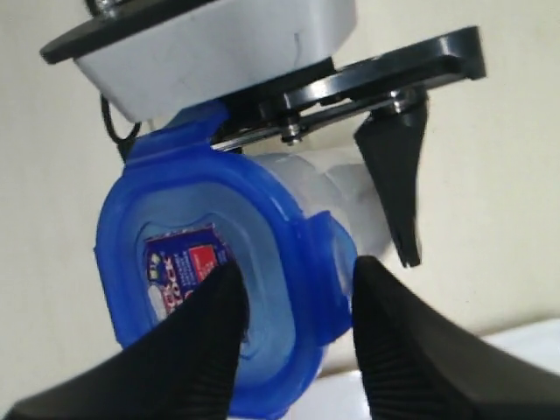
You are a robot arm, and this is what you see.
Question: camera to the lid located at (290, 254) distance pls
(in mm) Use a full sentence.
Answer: Measured from the camera, the lid located at (290, 254) is 109 mm away.

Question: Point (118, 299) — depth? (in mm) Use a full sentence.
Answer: Looking through the camera, point (118, 299) is about 138 mm away.

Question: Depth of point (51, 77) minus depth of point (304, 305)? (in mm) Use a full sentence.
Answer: The difference in camera distance, point (51, 77) minus point (304, 305), is 189 mm.

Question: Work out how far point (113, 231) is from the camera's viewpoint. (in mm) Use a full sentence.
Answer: Point (113, 231) has a depth from the camera of 134 mm.

